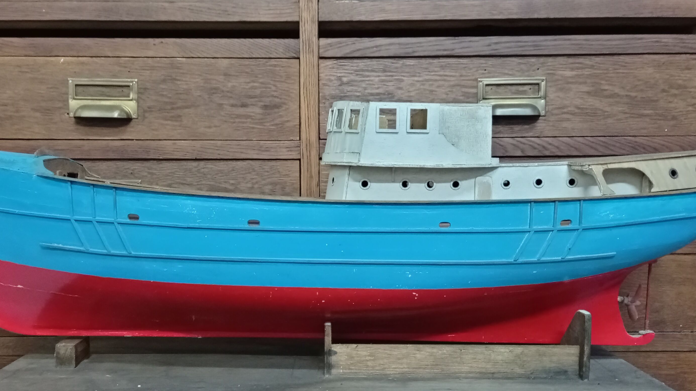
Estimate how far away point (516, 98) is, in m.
1.078
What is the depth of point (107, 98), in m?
1.075
